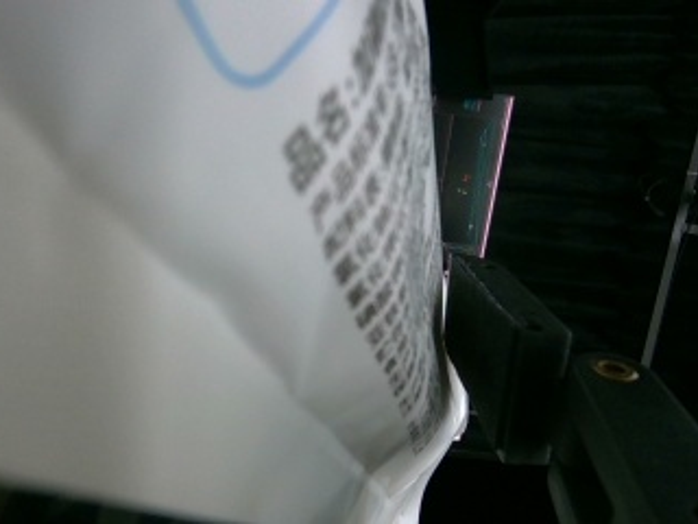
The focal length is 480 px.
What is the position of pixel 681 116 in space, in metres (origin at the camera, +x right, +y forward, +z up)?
(1.175, 1.723, 0.514)

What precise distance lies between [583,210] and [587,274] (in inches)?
9.73

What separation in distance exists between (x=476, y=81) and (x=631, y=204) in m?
0.896

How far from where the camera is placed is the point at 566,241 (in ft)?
5.983

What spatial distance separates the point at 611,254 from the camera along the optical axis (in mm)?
1831

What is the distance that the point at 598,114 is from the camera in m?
1.715

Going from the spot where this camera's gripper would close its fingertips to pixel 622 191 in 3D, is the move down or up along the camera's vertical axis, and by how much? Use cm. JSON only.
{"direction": "up", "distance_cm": 26.7}

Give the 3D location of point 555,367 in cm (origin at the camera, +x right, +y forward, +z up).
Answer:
(3.3, 7.7, -1.7)

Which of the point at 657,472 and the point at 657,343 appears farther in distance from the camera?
the point at 657,343

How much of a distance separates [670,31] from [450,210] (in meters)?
0.996

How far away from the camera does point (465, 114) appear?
1395 mm

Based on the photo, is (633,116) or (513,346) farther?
(633,116)

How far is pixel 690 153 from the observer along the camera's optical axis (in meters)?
1.751

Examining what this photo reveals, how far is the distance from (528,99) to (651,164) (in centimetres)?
51.7

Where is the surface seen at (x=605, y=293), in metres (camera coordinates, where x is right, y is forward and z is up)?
(0.986, 1.871, -0.122)

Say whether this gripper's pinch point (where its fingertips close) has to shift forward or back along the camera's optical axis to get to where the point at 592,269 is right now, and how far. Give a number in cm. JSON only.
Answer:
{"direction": "forward", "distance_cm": 173.5}

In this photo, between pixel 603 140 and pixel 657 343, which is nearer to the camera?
pixel 603 140

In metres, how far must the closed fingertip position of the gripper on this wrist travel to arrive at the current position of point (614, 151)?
1.932

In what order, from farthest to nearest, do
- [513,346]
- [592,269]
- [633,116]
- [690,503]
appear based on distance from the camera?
[592,269] → [633,116] → [513,346] → [690,503]

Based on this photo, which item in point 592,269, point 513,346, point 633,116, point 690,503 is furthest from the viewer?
point 592,269

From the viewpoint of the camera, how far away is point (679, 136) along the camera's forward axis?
68.48 inches

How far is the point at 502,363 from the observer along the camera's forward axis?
0.264 feet

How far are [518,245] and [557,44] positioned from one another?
2.335 feet

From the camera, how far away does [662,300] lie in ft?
6.150

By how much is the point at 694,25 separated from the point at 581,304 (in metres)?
1.029

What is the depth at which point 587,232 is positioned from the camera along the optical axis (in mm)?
1814

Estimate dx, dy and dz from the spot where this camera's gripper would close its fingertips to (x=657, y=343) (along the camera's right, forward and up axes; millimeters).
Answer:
(1226, 1829, -320)
